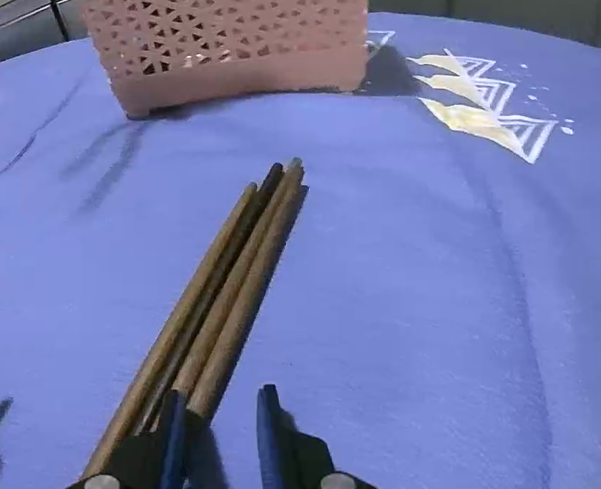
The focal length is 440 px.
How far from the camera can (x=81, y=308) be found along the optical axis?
15.8 centimetres

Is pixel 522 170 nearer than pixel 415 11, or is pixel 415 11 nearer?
pixel 522 170

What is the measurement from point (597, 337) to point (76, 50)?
494 mm

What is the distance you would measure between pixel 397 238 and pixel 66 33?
71.0 cm

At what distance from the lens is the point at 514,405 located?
122mm

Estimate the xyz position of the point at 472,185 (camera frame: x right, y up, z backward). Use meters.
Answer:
(0.080, 0.028, -0.191)

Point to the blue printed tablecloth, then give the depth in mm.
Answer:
[502, 273], 157 mm

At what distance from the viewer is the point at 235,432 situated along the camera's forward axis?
0.124 m

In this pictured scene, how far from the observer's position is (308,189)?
19.5cm

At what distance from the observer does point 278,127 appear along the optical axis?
0.231 metres

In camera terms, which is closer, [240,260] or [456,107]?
[240,260]

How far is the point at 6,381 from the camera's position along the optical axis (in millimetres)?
136

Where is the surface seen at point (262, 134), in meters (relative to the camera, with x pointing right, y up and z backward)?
(-0.019, 0.058, -0.227)

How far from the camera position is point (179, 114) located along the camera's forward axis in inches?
9.86

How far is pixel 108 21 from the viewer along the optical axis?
20.7cm

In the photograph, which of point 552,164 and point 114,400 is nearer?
point 114,400

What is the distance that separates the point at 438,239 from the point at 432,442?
8.1 centimetres

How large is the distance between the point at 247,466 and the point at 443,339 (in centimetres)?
7.6
